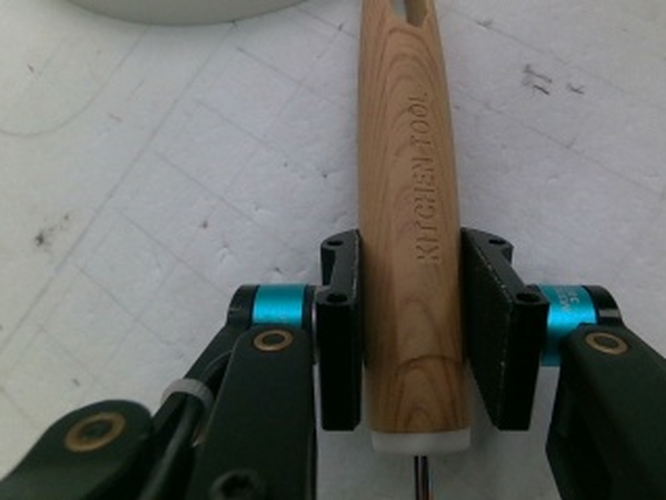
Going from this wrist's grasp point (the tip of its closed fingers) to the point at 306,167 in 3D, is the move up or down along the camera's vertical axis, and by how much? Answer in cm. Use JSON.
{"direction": "up", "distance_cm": 3.0}

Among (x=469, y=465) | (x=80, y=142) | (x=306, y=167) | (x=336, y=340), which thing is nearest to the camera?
(x=336, y=340)

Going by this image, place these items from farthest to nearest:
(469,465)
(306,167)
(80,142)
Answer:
1. (80,142)
2. (306,167)
3. (469,465)

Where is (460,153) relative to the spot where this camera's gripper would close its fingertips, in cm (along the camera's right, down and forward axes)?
(1.4, -3.2, 0.1)

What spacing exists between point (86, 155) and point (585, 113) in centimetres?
14.2

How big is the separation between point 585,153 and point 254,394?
96mm

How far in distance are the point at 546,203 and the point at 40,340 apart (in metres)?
0.143

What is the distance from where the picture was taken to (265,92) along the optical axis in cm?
13.1

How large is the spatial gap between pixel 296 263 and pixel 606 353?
0.076 metres

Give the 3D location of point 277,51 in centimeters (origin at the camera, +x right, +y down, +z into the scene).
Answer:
(-1.6, -5.8, 13.2)

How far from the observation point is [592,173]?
104 millimetres

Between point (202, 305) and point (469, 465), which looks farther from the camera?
point (202, 305)

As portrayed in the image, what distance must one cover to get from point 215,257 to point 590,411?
0.318 feet

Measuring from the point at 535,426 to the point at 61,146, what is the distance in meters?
0.154

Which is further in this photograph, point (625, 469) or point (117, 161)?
point (117, 161)

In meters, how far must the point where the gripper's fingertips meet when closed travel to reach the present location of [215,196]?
0.058

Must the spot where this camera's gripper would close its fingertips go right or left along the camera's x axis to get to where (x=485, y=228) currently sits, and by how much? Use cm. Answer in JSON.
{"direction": "right", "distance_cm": 1.9}

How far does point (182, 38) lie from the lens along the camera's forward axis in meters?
0.141

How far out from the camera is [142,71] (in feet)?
0.469

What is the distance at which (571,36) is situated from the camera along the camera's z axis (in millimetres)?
111

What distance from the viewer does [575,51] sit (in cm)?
11.0

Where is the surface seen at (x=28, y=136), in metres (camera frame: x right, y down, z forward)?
(-0.096, -0.036, 0.150)

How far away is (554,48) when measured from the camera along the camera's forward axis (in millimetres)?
111

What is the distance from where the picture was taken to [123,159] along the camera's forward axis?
0.139 metres

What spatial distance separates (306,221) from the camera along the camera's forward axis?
0.120 m

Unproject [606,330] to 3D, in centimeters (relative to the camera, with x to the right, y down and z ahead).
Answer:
(4.2, 1.2, 6.7)

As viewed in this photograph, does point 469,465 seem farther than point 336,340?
Yes
